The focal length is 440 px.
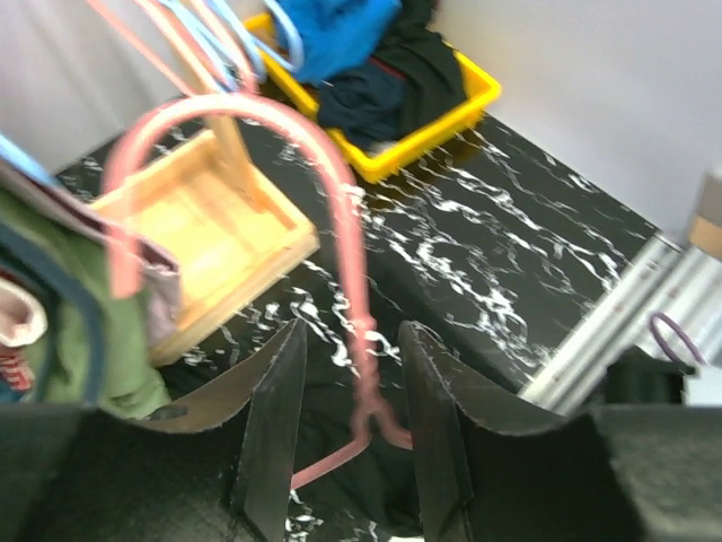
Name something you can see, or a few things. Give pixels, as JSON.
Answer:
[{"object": "pink hook", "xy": [226, 108]}]

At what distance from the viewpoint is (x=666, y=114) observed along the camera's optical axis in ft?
1.708

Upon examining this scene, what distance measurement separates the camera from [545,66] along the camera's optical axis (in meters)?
0.595

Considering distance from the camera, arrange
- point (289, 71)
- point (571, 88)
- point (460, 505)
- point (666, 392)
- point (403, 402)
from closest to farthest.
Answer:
point (460, 505) < point (666, 392) < point (403, 402) < point (571, 88) < point (289, 71)

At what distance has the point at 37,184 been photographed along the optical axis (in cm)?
27.4

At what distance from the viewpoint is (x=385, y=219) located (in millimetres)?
623

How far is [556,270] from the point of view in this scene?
1.908 feet

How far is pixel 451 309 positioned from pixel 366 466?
215mm

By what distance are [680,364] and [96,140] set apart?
2.681ft

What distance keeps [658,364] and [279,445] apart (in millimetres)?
397

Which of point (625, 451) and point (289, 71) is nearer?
point (625, 451)

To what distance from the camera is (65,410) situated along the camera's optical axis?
3.4cm

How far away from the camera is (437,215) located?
623 millimetres

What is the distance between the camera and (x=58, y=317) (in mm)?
328

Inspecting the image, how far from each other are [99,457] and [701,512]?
4.5 cm

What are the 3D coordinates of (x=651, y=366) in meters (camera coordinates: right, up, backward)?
(0.252, -0.079, -0.379)

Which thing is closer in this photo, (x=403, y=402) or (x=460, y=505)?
(x=460, y=505)

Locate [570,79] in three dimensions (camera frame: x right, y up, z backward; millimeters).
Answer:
(278, 261, -582)
